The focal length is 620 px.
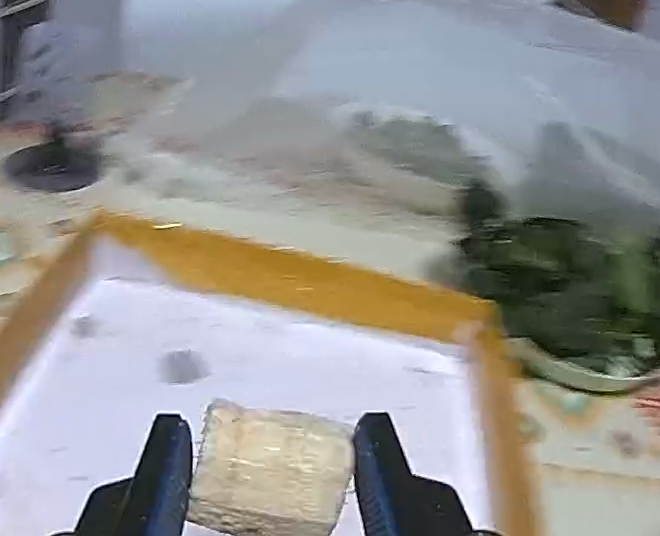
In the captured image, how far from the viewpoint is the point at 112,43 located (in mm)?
1414

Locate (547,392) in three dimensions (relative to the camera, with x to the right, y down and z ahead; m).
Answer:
(0.134, 0.075, 0.356)

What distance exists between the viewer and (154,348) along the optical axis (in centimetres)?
30.2

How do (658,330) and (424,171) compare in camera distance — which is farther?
(424,171)

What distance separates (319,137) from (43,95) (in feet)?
0.73

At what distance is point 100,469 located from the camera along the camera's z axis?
0.766ft

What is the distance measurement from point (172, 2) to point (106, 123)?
41.0 centimetres

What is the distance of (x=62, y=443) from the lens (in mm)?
239

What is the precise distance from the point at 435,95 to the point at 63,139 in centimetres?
32.7

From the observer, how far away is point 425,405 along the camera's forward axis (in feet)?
1.04

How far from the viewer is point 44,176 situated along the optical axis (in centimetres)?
42.1

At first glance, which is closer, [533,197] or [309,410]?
[309,410]

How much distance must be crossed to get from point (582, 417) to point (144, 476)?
0.31 metres

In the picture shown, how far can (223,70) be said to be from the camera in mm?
455

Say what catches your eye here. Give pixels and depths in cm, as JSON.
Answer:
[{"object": "yellow-rimmed tray", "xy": [281, 260], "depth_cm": 33.4}, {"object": "pale foam-wrapped fruit", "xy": [271, 490], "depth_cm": 11.3}]

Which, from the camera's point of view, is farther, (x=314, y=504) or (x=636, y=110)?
(x=636, y=110)

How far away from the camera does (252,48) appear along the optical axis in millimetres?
458

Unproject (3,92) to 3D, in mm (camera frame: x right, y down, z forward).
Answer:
(-741, -408, 1228)
